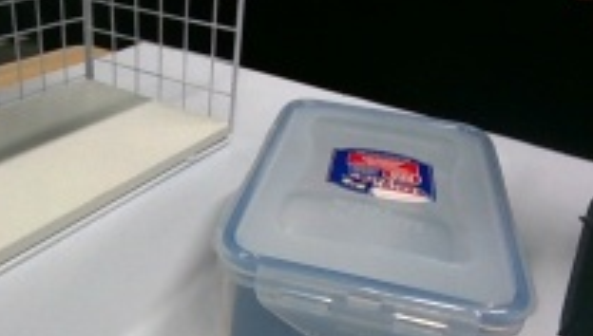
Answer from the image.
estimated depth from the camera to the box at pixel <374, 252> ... 26.4 cm
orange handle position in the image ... Not in frame
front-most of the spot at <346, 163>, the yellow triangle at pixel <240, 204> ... Not visible
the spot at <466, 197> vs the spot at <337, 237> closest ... The spot at <337, 237>
